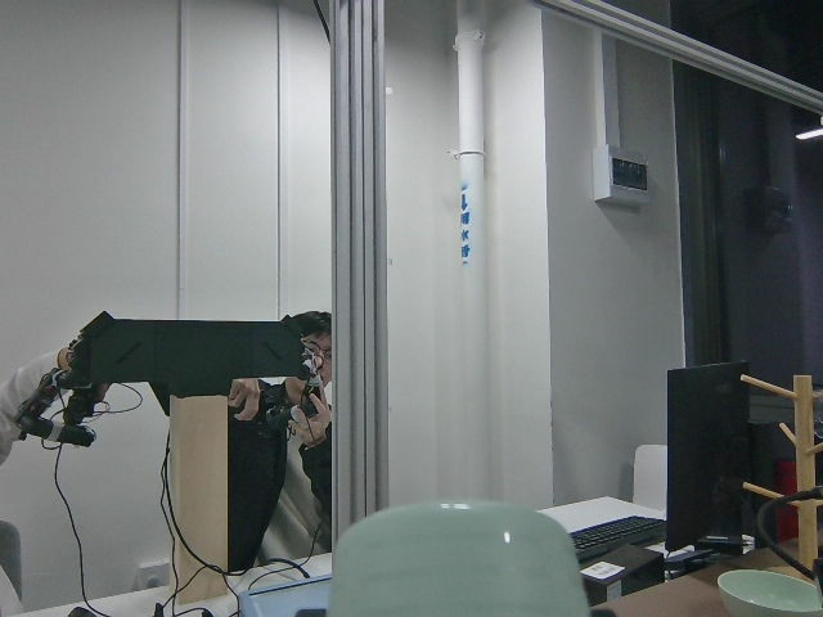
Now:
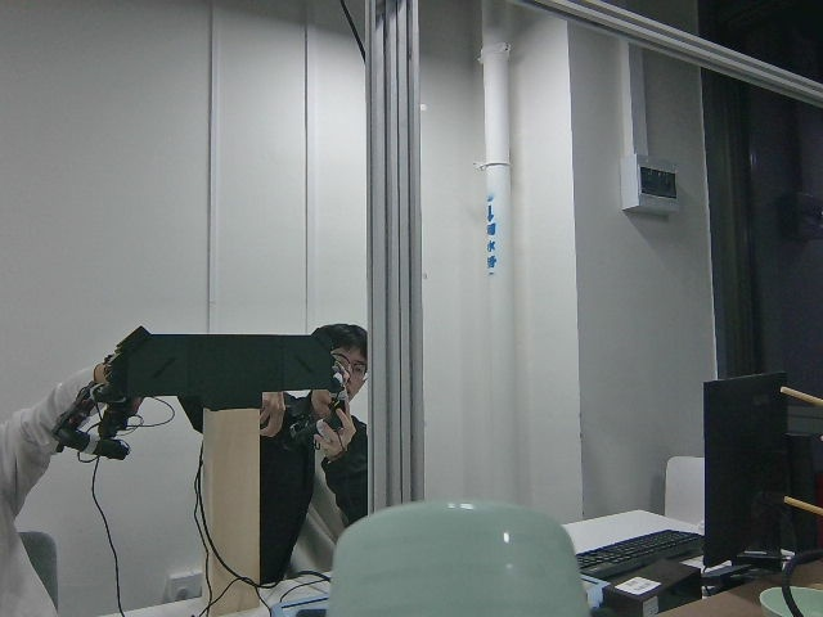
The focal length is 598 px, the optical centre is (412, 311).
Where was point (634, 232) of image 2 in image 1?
[606, 222]
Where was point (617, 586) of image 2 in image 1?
[583, 571]
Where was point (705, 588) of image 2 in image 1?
[668, 572]
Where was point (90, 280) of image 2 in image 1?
[54, 266]
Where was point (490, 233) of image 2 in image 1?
[464, 222]
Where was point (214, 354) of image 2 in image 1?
[179, 341]
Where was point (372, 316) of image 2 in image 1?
[336, 303]
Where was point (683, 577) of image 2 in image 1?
[646, 562]
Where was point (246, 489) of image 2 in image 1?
[212, 477]
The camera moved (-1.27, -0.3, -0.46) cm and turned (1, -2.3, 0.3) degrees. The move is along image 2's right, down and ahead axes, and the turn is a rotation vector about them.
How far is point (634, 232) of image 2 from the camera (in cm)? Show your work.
Match in image 1: (606, 222)
Lens distortion: small
Without the rotation = (606, 222) rotated by (-1, 2.3, -0.3) degrees = (632, 230)
Disparity in x = 632 - 634 = -2 px, too small to triangulate
Depth by eye: about 280.4 cm
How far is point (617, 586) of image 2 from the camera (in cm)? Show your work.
Match in image 1: (583, 571)
Lens distortion: small
Without the rotation = (583, 571) rotated by (-1, 2.3, -0.3) degrees = (612, 586)
Disparity in x = 612 - 617 = -5 px, too small to triangulate
Depth by eye: about 110.5 cm
